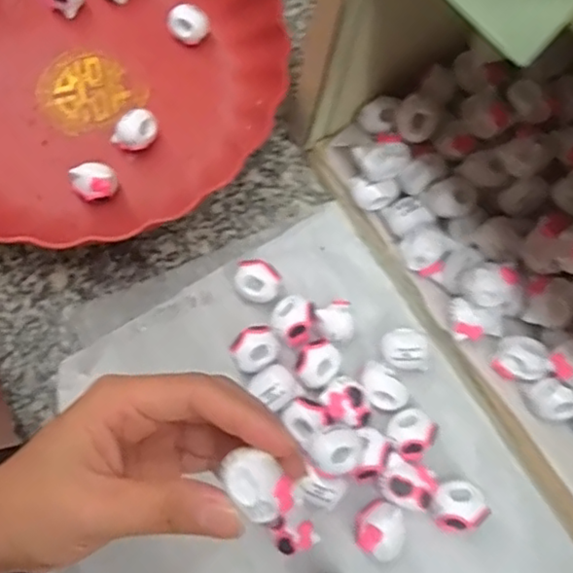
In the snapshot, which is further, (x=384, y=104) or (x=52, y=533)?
(x=384, y=104)

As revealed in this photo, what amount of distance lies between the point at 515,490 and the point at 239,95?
266 mm

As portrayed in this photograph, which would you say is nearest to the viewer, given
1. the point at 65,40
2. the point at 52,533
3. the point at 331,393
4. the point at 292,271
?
the point at 52,533

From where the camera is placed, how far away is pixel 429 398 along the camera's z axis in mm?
351

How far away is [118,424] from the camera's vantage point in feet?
0.76

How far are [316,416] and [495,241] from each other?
127mm

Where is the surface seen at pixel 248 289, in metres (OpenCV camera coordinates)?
(-0.021, 0.001, 0.342)

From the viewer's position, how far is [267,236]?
369 millimetres

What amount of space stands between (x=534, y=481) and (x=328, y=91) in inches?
8.63

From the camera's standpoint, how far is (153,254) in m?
0.36

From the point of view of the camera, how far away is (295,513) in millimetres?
311

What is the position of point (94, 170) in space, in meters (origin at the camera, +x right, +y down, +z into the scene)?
(-0.110, -0.067, 0.347)

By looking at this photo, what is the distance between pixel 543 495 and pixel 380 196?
168mm

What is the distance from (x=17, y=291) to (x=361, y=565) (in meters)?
0.23

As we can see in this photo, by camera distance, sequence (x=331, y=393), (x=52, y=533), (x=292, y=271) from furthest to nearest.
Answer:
(x=292, y=271) > (x=331, y=393) > (x=52, y=533)

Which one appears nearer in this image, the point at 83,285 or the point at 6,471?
the point at 6,471

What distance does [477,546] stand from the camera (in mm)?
330

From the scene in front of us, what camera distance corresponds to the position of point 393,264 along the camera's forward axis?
356 mm

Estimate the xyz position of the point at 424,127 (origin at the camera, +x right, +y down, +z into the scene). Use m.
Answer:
(0.072, -0.084, 0.330)

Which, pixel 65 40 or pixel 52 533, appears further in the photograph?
pixel 65 40

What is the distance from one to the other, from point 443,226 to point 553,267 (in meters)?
0.06

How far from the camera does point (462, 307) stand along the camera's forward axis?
13.11 inches

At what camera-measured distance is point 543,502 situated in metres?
0.34
